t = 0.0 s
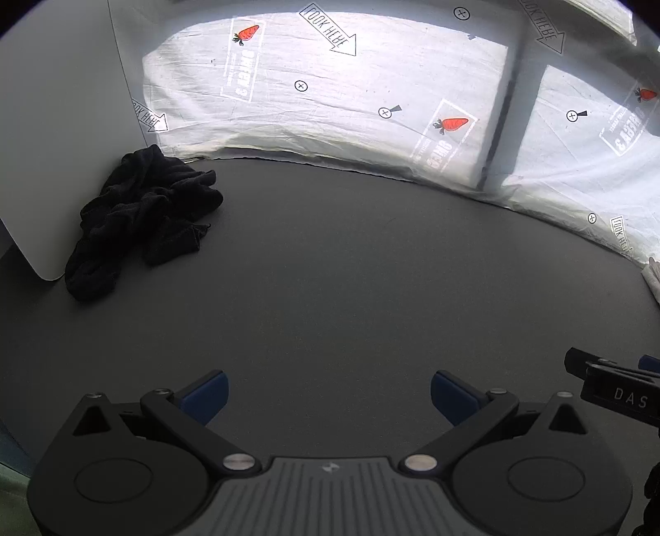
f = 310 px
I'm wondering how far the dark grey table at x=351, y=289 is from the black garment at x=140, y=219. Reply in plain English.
The Euclidean distance from the black garment at x=140, y=219 to the dark grey table at x=351, y=289 measures 356 mm.
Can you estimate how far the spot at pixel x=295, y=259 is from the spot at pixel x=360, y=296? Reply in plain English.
The 3D distance between the spot at pixel x=360, y=296 and the spot at pixel x=295, y=259 comes to 116 mm.
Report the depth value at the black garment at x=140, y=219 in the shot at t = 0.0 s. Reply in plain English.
Seen from the camera, the black garment at x=140, y=219 in the shot at t = 0.0 s lies at a depth of 422 mm.
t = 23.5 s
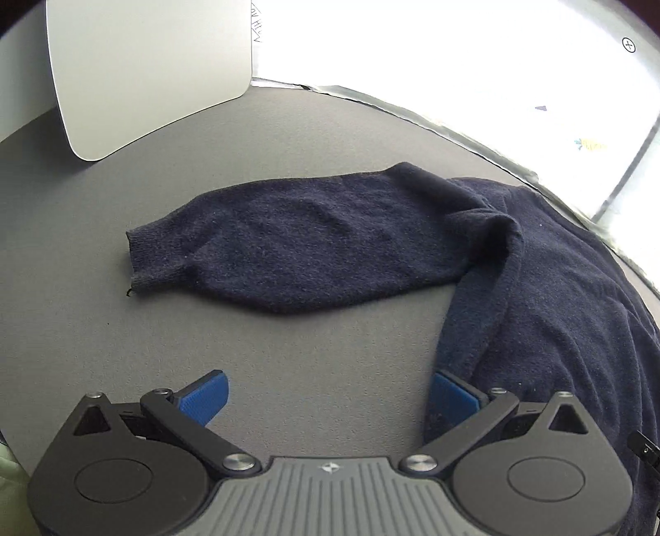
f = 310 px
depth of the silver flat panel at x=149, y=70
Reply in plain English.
The camera sees the silver flat panel at x=149, y=70 at a depth of 297 mm.
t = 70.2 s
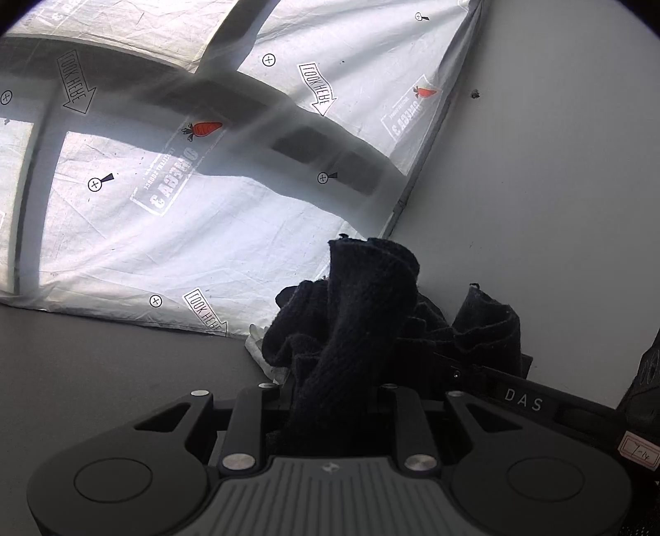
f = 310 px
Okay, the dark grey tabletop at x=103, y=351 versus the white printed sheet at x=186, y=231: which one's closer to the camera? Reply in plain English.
When the dark grey tabletop at x=103, y=351 and the white printed sheet at x=186, y=231 are compared by distance to the camera, the closer is the dark grey tabletop.
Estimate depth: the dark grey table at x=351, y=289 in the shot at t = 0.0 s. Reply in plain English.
Seen from the camera, the dark grey table at x=351, y=289 in the shot at t = 0.0 s lies at a depth of 427 mm.
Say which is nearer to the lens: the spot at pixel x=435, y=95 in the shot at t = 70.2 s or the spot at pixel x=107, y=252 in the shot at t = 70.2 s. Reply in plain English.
When the spot at pixel x=435, y=95 in the shot at t = 70.2 s and the spot at pixel x=107, y=252 in the shot at t = 70.2 s are compared by distance to the camera, the closer is the spot at pixel x=107, y=252 in the shot at t = 70.2 s.
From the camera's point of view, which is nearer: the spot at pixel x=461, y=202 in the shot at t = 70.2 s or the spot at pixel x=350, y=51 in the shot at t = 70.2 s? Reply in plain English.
Between the spot at pixel x=461, y=202 in the shot at t = 70.2 s and the spot at pixel x=350, y=51 in the shot at t = 70.2 s, the lens is nearest to the spot at pixel x=350, y=51 in the shot at t = 70.2 s.
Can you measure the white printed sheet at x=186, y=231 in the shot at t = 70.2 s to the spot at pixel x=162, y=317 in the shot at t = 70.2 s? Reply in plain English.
The distance separating the white printed sheet at x=186, y=231 in the shot at t = 70.2 s and the spot at pixel x=162, y=317 in the shot at t = 70.2 s is roughly 197 mm.
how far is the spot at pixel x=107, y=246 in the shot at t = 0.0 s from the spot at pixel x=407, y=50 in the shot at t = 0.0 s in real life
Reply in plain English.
Going straight from the spot at pixel x=407, y=50 in the shot at t = 0.0 s to the spot at pixel x=107, y=246 in the shot at t = 0.0 s covers 638 mm.
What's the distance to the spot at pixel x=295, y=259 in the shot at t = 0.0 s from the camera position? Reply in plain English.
The spot at pixel x=295, y=259 in the shot at t = 0.0 s lies at roughly 460 mm from the camera.
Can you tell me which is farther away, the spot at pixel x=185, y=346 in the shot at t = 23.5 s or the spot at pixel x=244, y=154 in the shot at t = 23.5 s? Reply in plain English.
For the spot at pixel x=185, y=346 in the shot at t = 23.5 s versus the spot at pixel x=244, y=154 in the shot at t = 23.5 s, the deeper object is the spot at pixel x=244, y=154 in the shot at t = 23.5 s.
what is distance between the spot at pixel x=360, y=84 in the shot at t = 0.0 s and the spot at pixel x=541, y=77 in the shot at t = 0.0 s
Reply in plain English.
The distance of the spot at pixel x=360, y=84 in the shot at t = 0.0 s from the spot at pixel x=541, y=77 in the shot at t = 0.0 s is about 369 mm.
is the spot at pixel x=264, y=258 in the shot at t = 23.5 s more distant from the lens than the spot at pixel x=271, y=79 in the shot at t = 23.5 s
no
